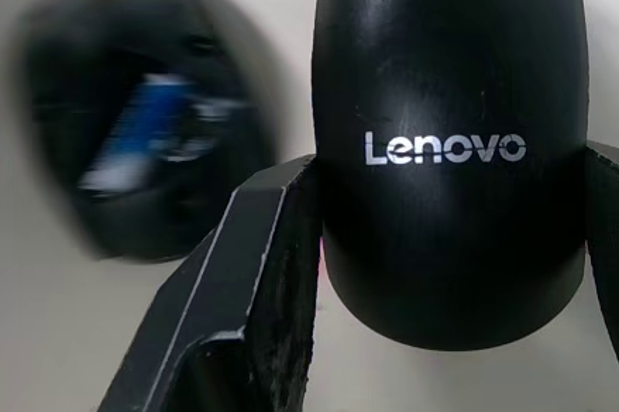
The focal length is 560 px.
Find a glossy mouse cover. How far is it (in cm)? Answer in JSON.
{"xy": [451, 50], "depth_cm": 8.8}
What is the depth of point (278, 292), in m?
0.07
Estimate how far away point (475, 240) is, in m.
0.08
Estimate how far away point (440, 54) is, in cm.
8.8
